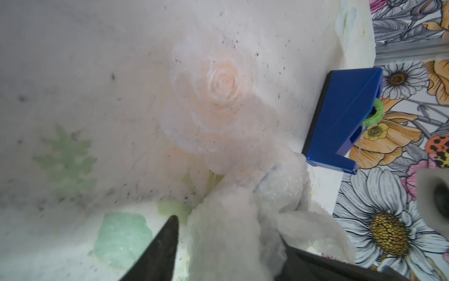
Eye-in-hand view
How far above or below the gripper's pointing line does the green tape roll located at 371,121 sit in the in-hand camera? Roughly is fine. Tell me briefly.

Target offset 4 millimeters up.

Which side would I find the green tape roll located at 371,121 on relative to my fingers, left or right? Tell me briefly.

Right for the green tape roll located at 371,121.

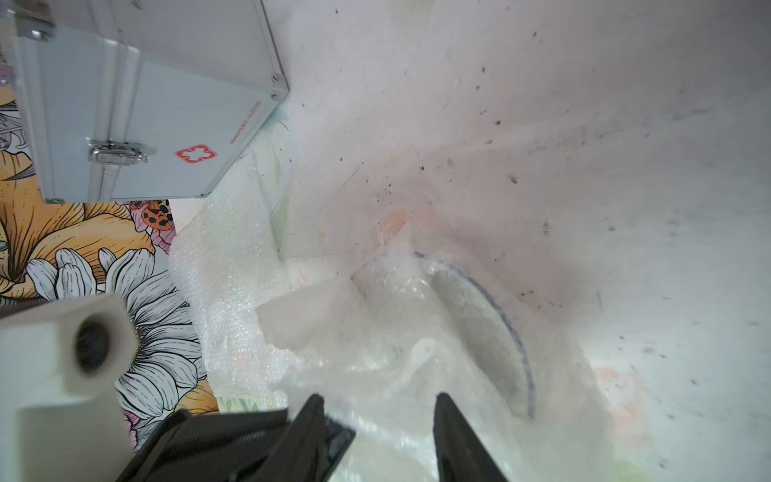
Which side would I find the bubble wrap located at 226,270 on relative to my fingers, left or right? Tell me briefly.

Left for the bubble wrap located at 226,270.

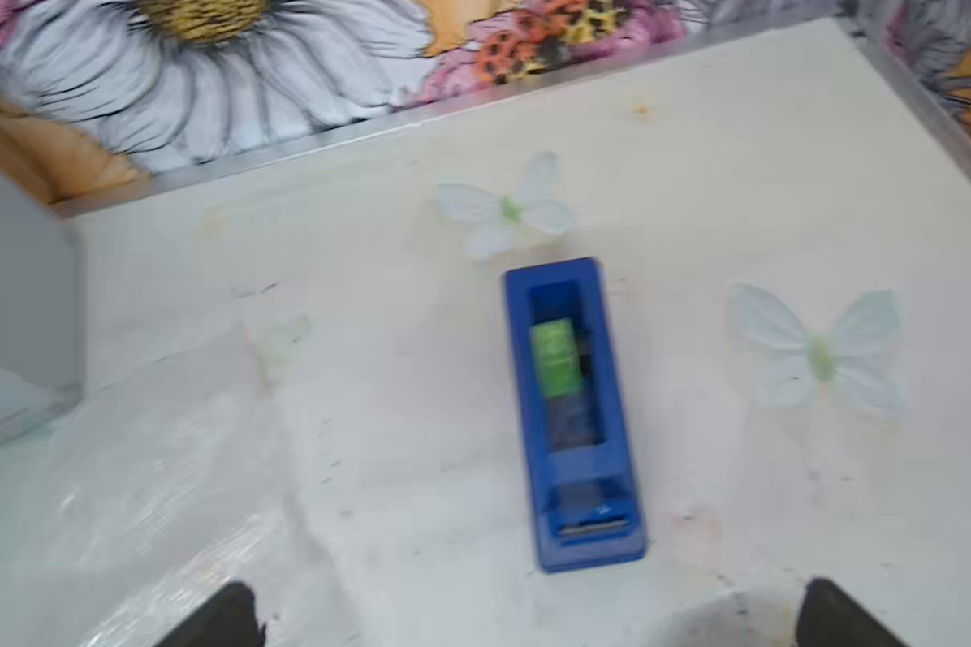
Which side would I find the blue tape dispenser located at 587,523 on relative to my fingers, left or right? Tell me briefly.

Right for the blue tape dispenser located at 587,523.

